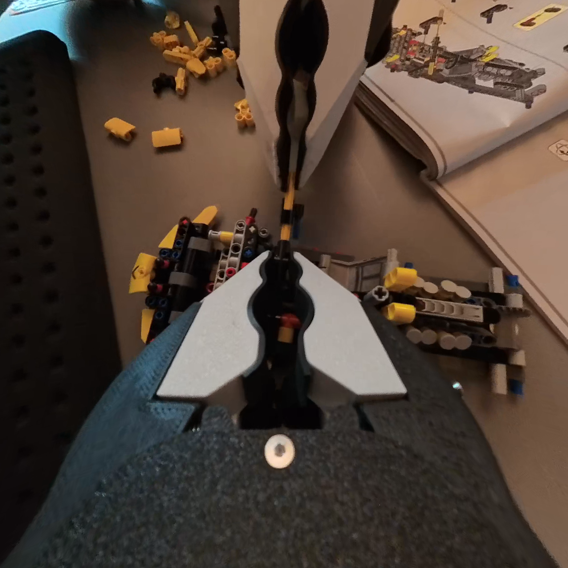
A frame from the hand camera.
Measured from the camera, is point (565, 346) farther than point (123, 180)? no
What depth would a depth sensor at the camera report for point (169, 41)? Relative to the camera, point (169, 41) sits at a depth of 23.8 centimetres.
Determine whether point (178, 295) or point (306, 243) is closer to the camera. Between point (178, 295) and point (306, 243), the one more in the foreground is point (178, 295).
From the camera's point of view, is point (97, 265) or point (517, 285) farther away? In terms of distance to the camera, between point (517, 285) and point (97, 265) the larger belongs to point (97, 265).
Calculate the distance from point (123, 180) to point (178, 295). The straight-line distance between point (123, 180) and point (178, 295) is 13.3 centimetres.
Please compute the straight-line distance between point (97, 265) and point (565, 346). Between point (97, 265) and point (565, 346), the distance is 31.6 centimetres.
